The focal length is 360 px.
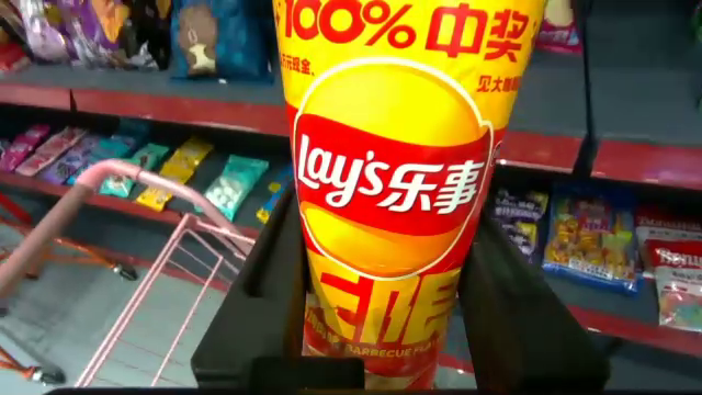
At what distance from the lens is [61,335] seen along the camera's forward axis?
50.36 inches

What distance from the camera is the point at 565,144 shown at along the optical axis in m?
0.400

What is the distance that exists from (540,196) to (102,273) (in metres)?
1.532

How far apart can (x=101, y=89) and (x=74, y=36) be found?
125mm

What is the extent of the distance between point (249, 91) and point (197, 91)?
0.096 meters

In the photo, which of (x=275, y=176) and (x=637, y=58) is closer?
(x=637, y=58)

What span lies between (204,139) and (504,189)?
2.787 ft

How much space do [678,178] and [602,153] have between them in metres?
0.076

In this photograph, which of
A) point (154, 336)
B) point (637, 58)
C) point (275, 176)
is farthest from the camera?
point (154, 336)

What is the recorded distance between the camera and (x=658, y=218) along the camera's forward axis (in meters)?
0.745

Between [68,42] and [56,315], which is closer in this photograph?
[68,42]

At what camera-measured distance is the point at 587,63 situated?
1.603 ft

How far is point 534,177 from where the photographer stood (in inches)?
32.26

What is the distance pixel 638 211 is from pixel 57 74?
1.252 metres

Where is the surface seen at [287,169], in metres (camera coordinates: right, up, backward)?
(-0.168, 0.084, -0.949)

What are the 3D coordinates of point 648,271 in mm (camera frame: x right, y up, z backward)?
(561, -133, -675)

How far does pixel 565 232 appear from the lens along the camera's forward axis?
28.86 inches

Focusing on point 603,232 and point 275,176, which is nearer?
point 603,232

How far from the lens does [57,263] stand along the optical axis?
4.794ft

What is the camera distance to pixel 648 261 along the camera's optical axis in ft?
2.226

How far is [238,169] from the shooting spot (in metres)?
0.965

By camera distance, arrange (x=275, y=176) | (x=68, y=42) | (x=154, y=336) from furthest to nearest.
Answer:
(x=154, y=336)
(x=275, y=176)
(x=68, y=42)

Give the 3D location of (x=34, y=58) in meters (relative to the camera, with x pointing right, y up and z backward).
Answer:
(-0.706, 0.316, -0.794)
